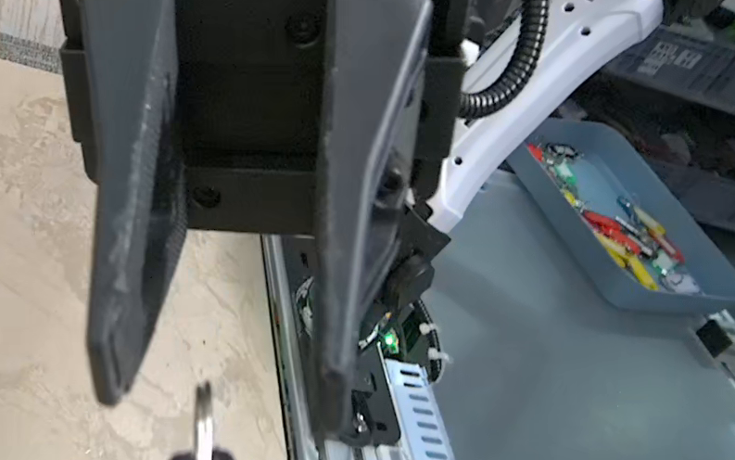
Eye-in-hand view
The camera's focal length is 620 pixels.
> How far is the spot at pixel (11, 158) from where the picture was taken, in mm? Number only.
494
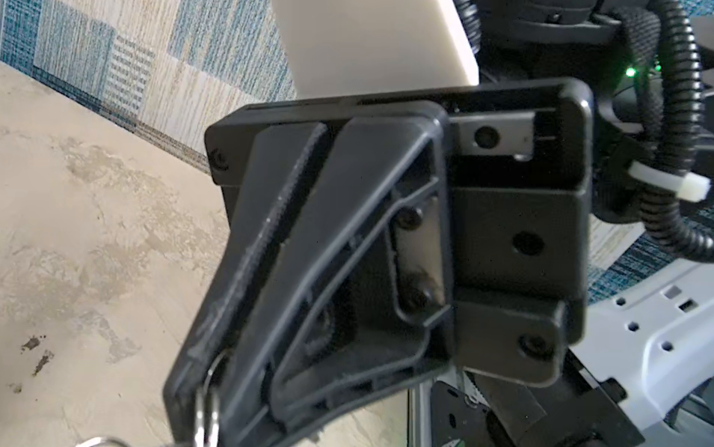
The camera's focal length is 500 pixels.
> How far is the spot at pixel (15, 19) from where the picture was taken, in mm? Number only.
631
